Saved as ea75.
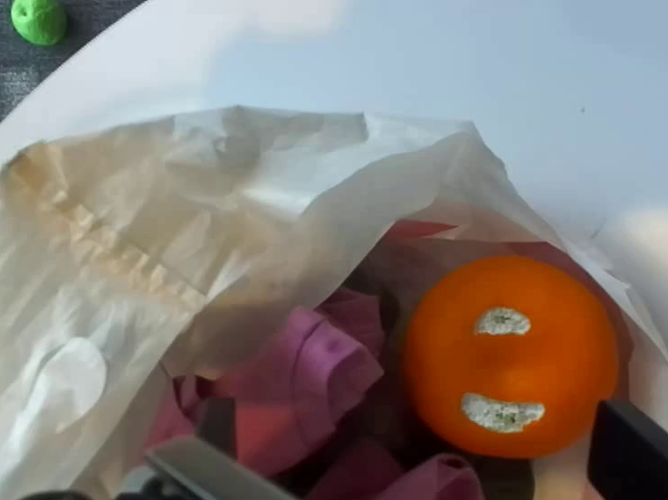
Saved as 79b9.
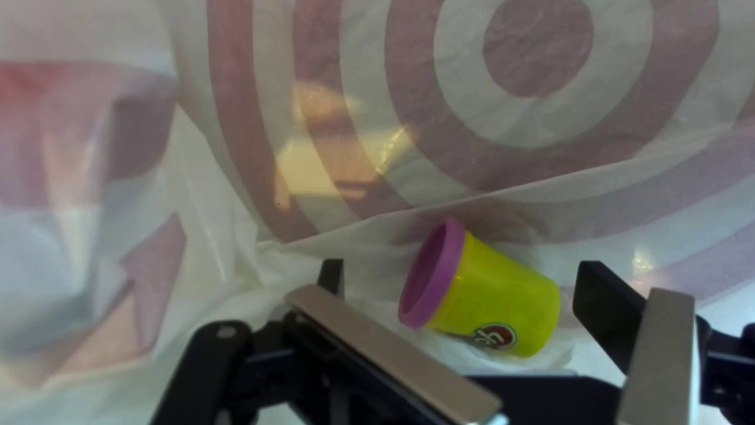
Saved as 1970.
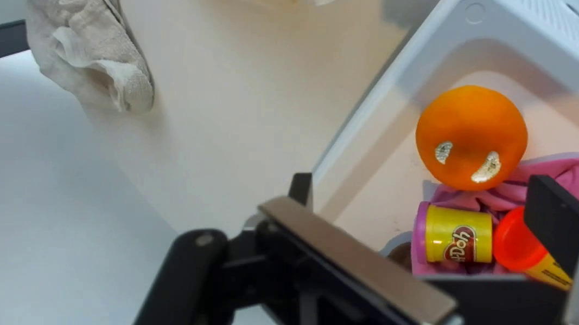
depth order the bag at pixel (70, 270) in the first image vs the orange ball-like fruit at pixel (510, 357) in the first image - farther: the orange ball-like fruit
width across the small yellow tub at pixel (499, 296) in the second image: 4.2cm
